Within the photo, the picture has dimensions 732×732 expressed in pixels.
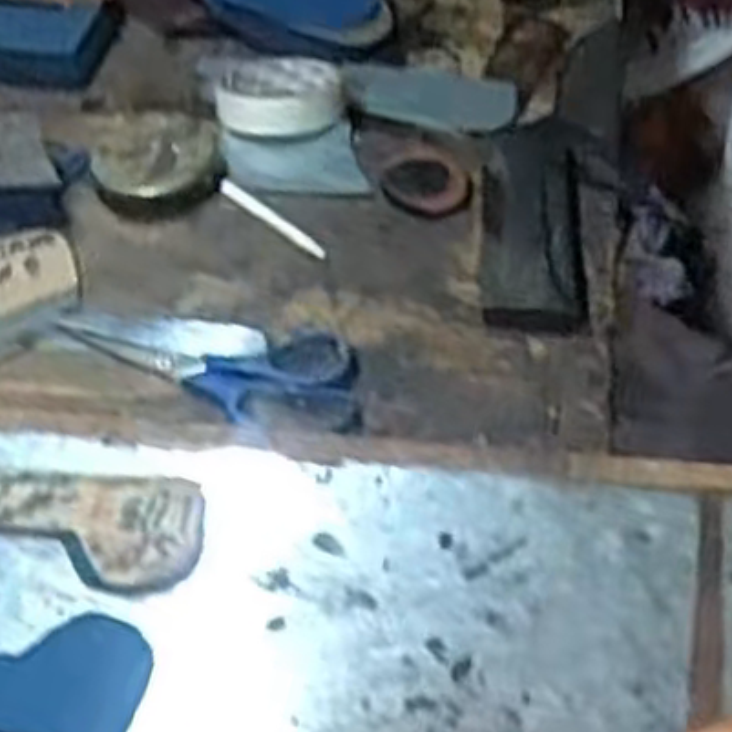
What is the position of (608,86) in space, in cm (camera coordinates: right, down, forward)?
(16.7, -19.2, 87.8)

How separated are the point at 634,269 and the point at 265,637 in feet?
2.248

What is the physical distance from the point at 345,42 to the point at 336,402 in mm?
346

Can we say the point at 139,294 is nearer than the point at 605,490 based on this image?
No

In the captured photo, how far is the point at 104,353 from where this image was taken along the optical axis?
0.706 meters

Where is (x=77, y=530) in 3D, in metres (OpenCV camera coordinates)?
(-0.131, 0.075, 0.593)

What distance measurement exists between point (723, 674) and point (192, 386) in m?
0.307

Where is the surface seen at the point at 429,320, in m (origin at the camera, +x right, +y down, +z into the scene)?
(0.035, -0.025, 0.708)

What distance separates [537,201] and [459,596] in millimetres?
282

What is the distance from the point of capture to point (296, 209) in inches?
30.51

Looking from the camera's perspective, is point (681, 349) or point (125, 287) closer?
point (125, 287)

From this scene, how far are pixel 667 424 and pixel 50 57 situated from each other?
55.6cm

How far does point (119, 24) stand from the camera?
92.8cm

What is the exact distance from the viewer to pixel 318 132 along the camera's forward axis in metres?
0.818

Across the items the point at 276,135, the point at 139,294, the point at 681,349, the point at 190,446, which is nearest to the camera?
the point at 190,446

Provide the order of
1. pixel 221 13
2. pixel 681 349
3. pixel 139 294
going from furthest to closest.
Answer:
pixel 681 349 → pixel 221 13 → pixel 139 294

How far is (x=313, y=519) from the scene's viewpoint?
59.4 cm

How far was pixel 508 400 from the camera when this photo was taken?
669mm

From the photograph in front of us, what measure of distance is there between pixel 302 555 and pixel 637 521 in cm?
15.0

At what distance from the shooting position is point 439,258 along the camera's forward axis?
2.420ft

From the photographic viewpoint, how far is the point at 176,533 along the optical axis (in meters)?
0.585

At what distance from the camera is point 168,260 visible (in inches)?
29.57
